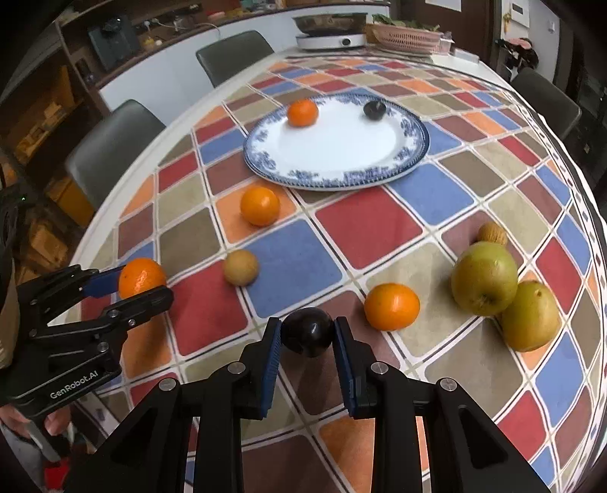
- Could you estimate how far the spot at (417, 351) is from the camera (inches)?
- 5.3 in.
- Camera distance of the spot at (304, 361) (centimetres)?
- 14.4 cm.
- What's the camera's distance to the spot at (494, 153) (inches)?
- 8.2 in.
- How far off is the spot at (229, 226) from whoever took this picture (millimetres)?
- 209 mm.
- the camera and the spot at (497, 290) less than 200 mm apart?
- Yes.
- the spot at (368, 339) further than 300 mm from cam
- No.
